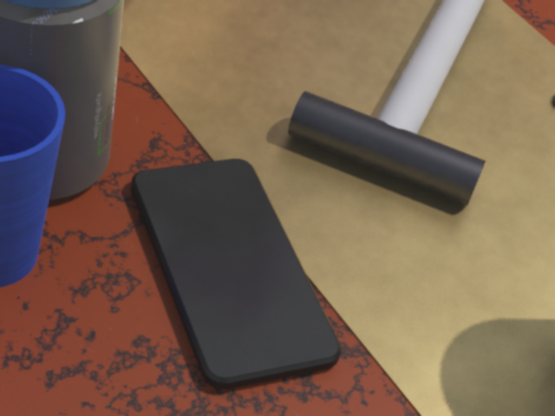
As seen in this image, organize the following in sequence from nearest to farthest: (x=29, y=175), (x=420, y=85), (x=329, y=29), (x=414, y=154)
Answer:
(x=29, y=175), (x=414, y=154), (x=420, y=85), (x=329, y=29)

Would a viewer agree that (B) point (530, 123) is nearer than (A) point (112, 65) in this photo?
No

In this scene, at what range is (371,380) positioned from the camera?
0.565 metres

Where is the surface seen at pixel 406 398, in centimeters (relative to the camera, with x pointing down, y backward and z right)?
(9.1, -56.0, 6.2)

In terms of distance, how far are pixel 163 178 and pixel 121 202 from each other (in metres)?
0.025

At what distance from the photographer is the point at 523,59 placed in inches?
30.46

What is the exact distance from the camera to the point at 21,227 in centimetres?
53.8

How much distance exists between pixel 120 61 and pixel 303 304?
0.702 ft

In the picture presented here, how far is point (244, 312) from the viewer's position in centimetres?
56.9

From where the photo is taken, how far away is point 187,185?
625 mm

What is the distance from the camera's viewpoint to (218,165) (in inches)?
25.20

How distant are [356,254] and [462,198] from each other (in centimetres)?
7.5

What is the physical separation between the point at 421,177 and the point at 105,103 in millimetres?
183

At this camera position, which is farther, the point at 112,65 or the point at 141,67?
the point at 141,67

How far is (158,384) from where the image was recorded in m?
0.542

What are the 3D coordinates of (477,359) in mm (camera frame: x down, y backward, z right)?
(75, -584, 100)

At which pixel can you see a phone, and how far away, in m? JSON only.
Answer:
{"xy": [233, 274], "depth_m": 0.586}

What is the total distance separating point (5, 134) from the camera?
0.561m
